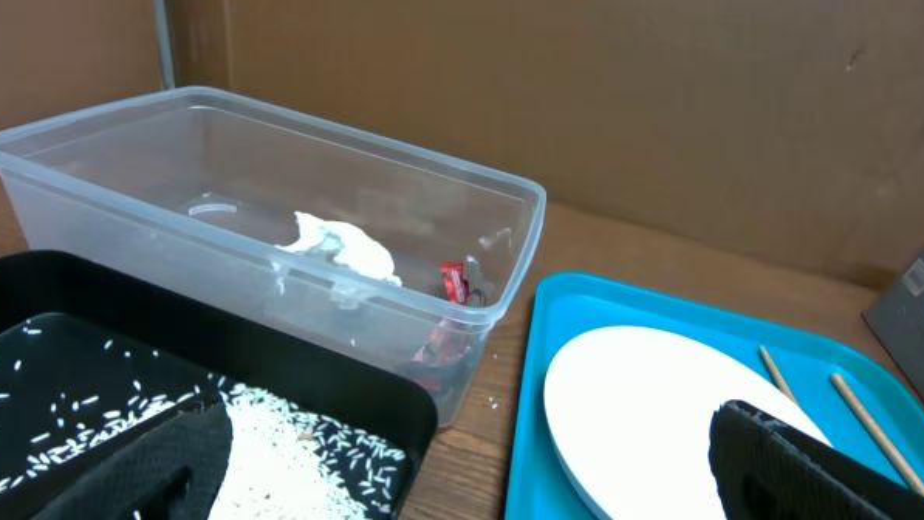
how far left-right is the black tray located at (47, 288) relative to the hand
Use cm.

It's 25.8 centimetres to the left.

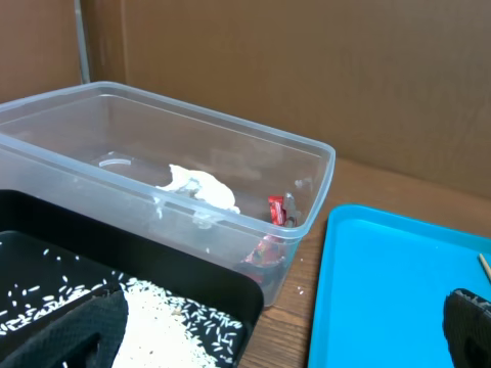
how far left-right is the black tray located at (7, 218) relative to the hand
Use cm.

It's 25.8 centimetres to the left.

